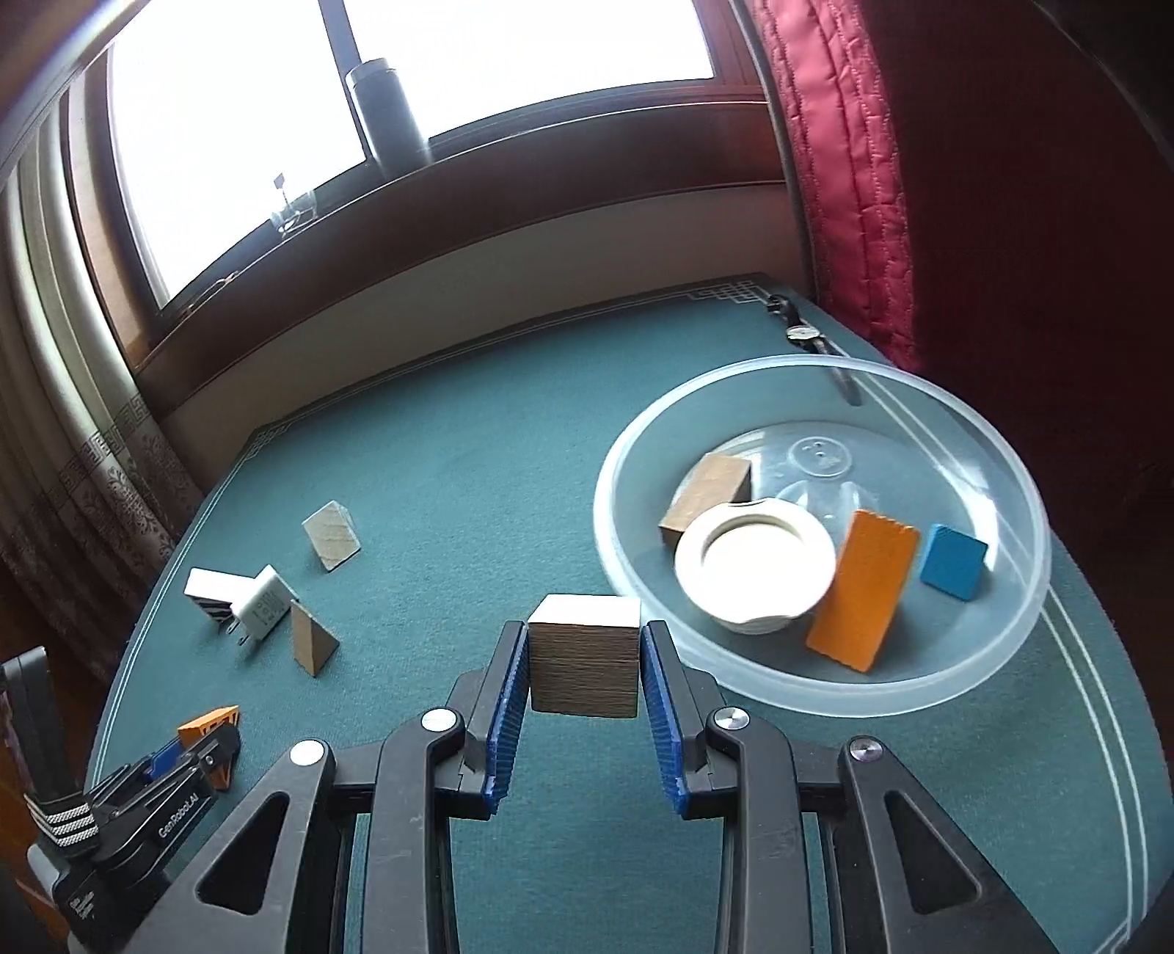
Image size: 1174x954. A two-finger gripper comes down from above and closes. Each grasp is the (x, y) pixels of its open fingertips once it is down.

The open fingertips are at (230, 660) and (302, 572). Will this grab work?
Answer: Yes

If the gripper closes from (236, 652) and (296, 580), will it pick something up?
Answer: Yes

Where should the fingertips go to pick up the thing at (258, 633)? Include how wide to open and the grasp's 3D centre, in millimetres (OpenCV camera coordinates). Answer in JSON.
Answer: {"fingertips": [[243, 661], [298, 572]], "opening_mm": 79, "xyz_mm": [-220, 68, 249]}

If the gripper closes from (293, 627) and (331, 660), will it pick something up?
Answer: Yes

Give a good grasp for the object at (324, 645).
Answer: [[287, 626], [345, 657]]

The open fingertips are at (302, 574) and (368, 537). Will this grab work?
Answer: No

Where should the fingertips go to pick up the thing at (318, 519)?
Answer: [[309, 560], [363, 520]]

